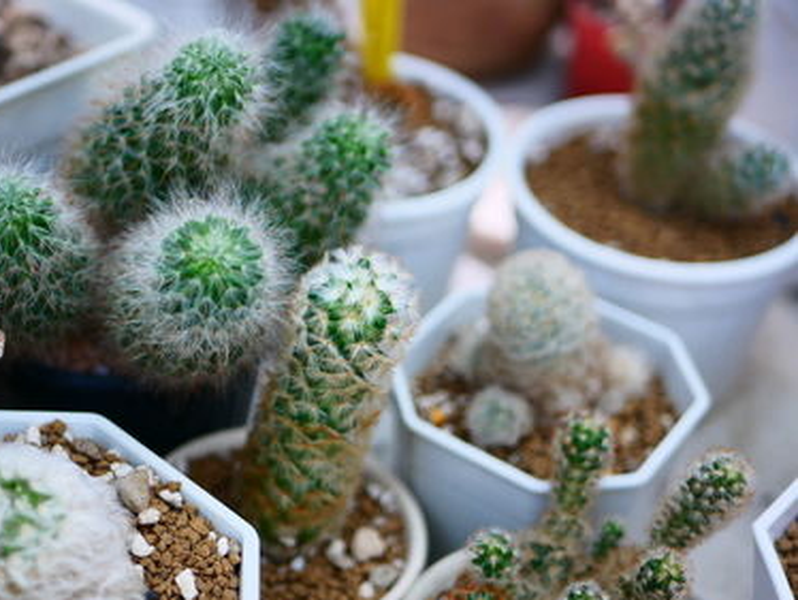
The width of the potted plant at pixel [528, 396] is 6.8 centimetres.
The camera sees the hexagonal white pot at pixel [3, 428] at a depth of 31.5 centimetres.
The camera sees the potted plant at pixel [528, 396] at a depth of 38.9 centimetres.
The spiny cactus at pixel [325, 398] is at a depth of 31.2 centimetres.
